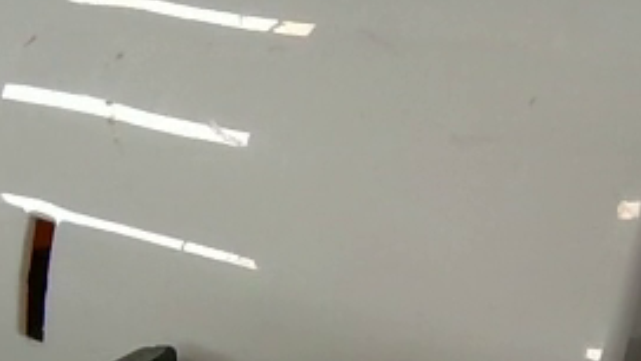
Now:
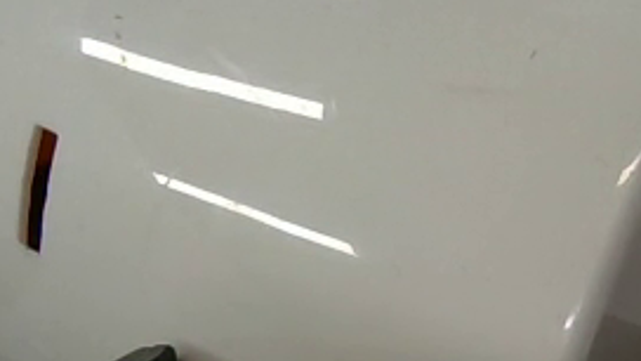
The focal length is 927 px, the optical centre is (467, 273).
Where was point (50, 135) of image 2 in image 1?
moved
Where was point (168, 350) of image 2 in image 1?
on the gripper
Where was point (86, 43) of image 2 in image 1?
moved
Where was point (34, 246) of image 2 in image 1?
moved
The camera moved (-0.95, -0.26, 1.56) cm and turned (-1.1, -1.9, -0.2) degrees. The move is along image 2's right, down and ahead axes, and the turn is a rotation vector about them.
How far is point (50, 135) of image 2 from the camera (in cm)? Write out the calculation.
Same point in image 1: it moved, so can't triangulate
Depth ≈ 15.3 cm
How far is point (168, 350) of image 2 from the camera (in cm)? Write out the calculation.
Same point in image 1: it moves with the camera, so can't triangulate
Depth ≈ 14.1 cm
